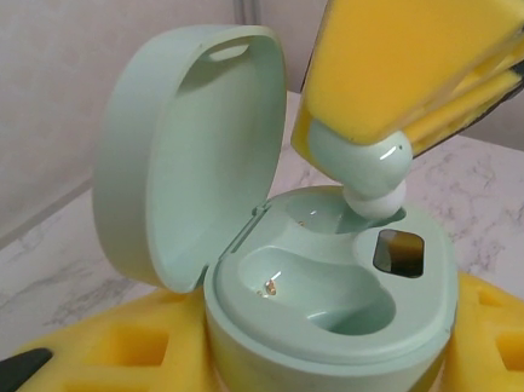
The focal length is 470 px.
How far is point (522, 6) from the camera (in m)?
0.072
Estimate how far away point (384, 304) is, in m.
0.070
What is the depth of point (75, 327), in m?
0.066
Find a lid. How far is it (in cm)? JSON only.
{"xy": [196, 111], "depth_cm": 8.1}
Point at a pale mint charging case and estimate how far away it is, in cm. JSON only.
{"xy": [327, 341], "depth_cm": 5.9}
